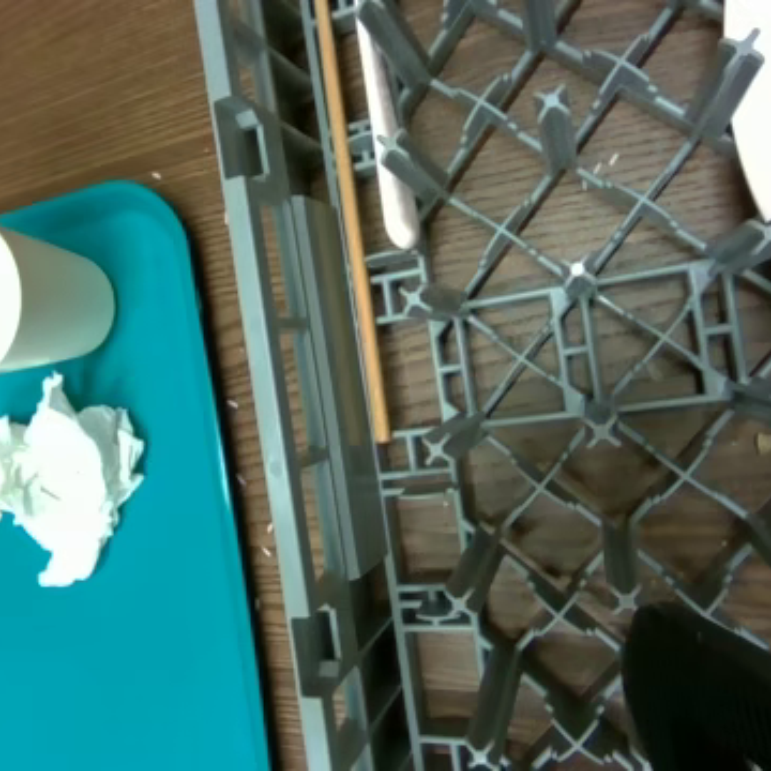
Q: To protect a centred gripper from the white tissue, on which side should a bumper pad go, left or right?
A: left
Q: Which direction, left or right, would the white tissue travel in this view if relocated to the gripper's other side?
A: right
